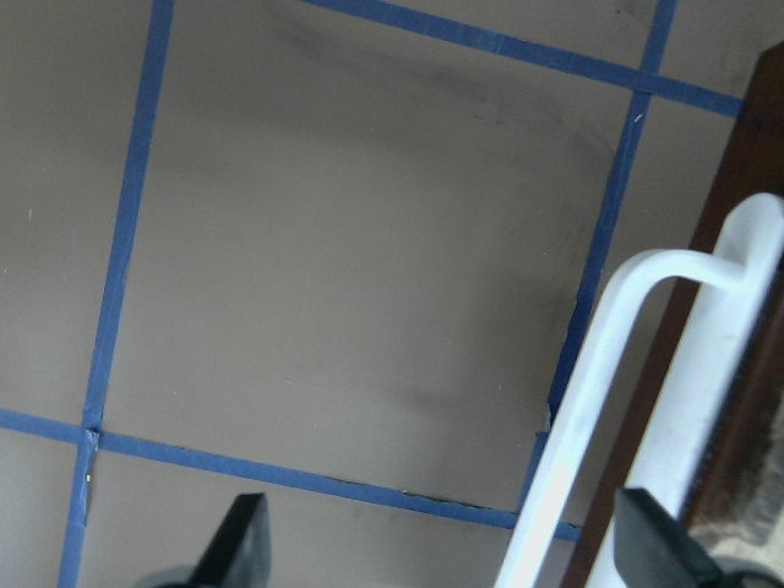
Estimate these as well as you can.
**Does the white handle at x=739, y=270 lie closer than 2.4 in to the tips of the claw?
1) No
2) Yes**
1)

